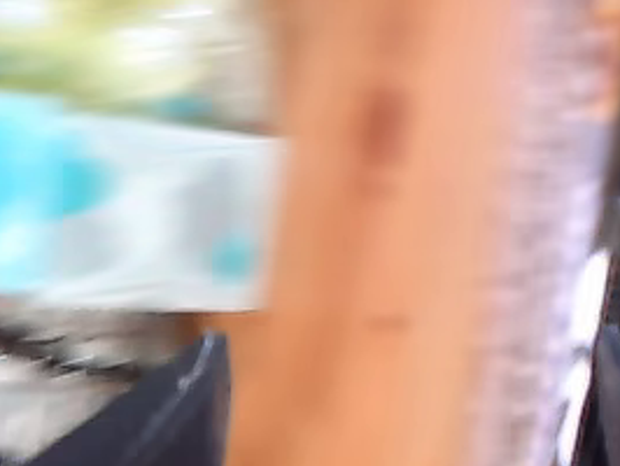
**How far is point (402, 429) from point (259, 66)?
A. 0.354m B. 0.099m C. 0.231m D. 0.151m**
C. 0.231m

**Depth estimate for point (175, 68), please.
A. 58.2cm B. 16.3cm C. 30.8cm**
A. 58.2cm

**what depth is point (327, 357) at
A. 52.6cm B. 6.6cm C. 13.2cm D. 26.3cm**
A. 52.6cm

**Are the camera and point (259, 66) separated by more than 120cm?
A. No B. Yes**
A. No

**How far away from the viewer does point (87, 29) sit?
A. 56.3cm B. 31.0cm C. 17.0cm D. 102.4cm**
A. 56.3cm

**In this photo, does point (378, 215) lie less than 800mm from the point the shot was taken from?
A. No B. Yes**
B. Yes

